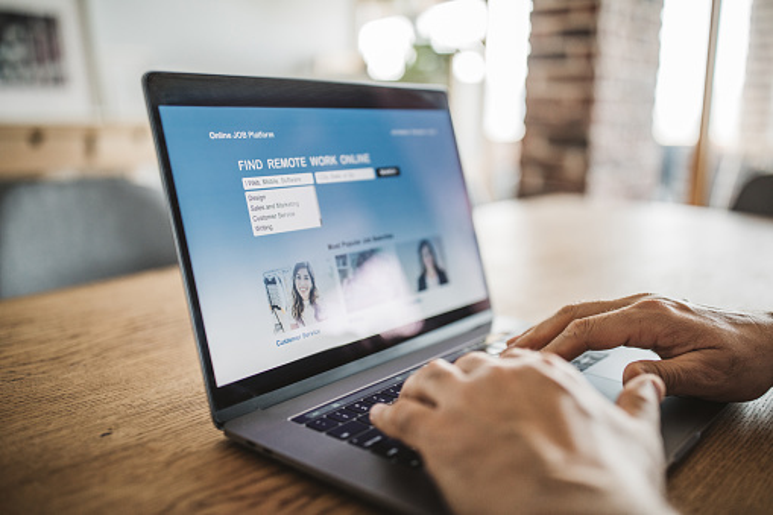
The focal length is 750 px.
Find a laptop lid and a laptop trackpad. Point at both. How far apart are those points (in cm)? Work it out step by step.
Laptop lid: at (313, 225), depth ≈ 60.0 cm
Laptop trackpad: at (614, 369), depth ≈ 59.9 cm
Gap in the image plane ≈ 26.8 cm
Depth gap = 60.0 - 59.9 = 0.1 cm
Distance = sqrt(gap in the image plane^2 + depth gap^2) = sqrt(26.8^2 + 0.1^2) = 26.8 cm
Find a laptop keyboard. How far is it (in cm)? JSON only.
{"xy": [386, 392], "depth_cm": 55.4}
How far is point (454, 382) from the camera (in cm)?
45.5
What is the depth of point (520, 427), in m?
0.421
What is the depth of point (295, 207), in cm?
59.3
